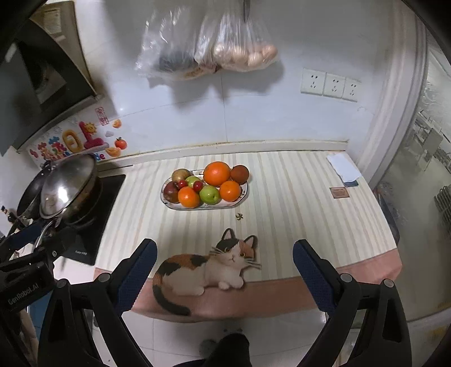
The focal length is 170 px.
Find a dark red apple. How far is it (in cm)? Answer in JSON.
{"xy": [170, 192], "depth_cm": 49.1}
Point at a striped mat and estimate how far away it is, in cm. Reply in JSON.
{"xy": [296, 209], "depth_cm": 48.9}
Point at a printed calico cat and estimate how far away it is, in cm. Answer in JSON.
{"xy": [209, 268], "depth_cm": 40.2}
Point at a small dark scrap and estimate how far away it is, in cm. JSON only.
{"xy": [240, 216], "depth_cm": 49.2}
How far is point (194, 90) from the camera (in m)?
0.485
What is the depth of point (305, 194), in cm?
52.1
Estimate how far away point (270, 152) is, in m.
0.665
